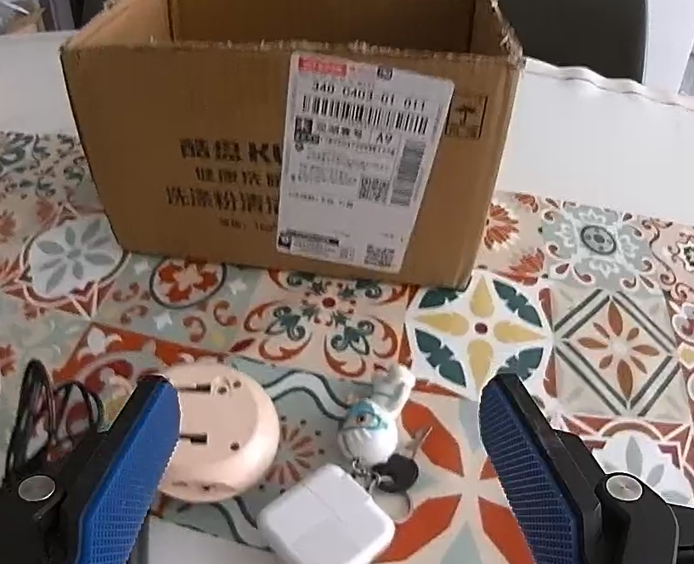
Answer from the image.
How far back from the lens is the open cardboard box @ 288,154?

About 25.8 cm.

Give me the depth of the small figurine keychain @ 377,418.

About 23.2 cm.

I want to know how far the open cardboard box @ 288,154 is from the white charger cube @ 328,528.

About 17.7 cm.

